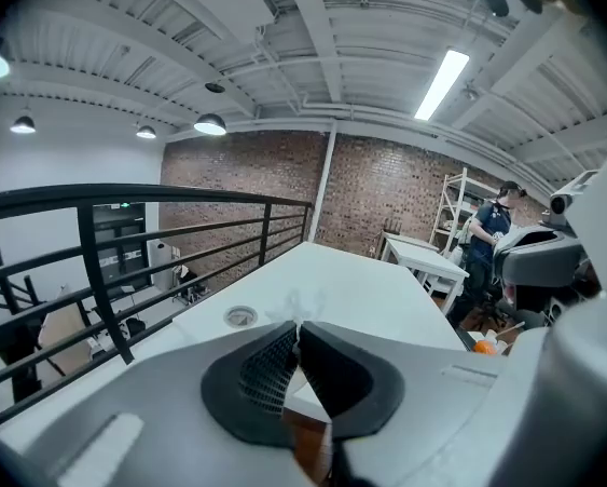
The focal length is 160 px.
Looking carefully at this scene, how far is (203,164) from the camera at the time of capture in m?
3.719

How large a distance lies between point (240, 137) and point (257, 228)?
2219 millimetres

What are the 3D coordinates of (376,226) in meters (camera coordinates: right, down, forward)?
(1.397, -0.331, 2.987)

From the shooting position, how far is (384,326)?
1.126 ft

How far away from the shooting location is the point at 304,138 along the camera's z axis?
3.027m

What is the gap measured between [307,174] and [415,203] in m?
2.155

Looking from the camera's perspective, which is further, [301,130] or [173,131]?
[173,131]

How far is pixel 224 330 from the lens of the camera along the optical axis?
10.01 inches

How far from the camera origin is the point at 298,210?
3344mm

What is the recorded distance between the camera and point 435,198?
2.611m

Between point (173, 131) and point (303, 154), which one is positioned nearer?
point (303, 154)

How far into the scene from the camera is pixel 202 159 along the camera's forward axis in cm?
370.5

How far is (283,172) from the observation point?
325.6cm

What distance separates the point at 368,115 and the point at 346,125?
550mm

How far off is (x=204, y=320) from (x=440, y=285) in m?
3.391

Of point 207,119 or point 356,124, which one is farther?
point 356,124

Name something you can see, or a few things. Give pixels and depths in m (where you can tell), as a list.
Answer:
- table (354, 293): 0.484 m
- person (488, 240)
- tissue (299, 307)

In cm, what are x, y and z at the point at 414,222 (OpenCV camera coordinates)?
(211.0, -39.3, 278.9)
